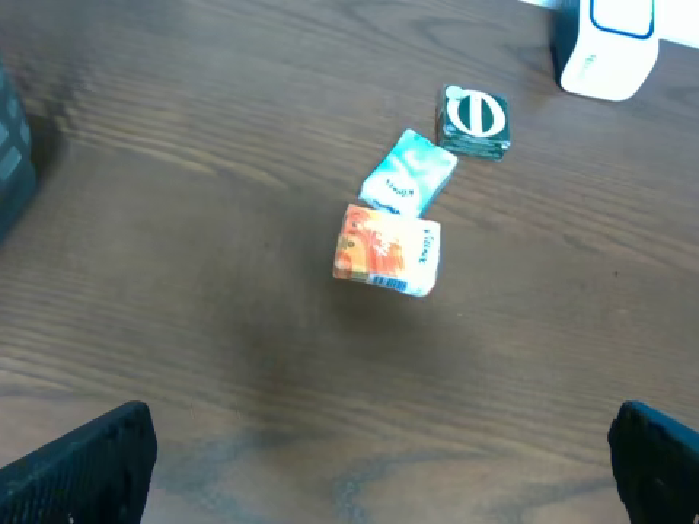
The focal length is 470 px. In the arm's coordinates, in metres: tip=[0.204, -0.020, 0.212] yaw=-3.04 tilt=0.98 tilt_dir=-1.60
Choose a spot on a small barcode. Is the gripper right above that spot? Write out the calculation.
Small barcode: at (396, 284)
Spot straight below the gripper: (302, 492)
Offset right in the picture ≈ 0.055 m
Offset up in the picture ≈ 0.138 m
Picture right, in the arm's axes = (cos(yaw), sin(yaw)) = (cos(-3.04), sin(-3.04)) = (-0.995, -0.101)
Picture up, in the arm's axes = (-sin(yaw), cos(yaw)) = (0.101, -0.995)
Move = offset right × picture right + offset up × picture up = 0.055 × (-0.995, -0.101) + 0.138 × (0.101, -0.995) = (-0.041, -0.143) m
New position = tip + move = (0.204, -0.020) + (-0.041, -0.143) = (0.163, -0.163) m
Length of the move = √((-0.041)² + (-0.143)²) = 0.149 m
Lined up (within 0.02 m)? 0.149 ≥ 0.02, so no
